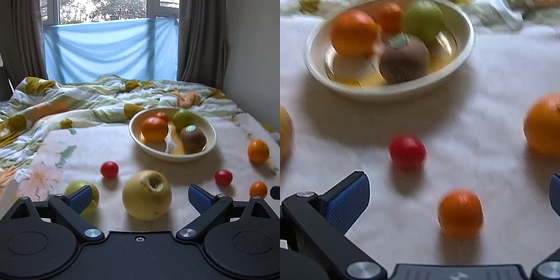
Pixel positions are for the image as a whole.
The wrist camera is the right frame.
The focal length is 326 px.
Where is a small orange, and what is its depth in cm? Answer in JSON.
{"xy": [460, 213], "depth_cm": 21.1}
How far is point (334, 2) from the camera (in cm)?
77.7
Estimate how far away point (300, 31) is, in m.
0.419
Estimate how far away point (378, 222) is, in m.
0.232
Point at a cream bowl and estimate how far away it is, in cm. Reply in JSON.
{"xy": [314, 63], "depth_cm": 32.5}
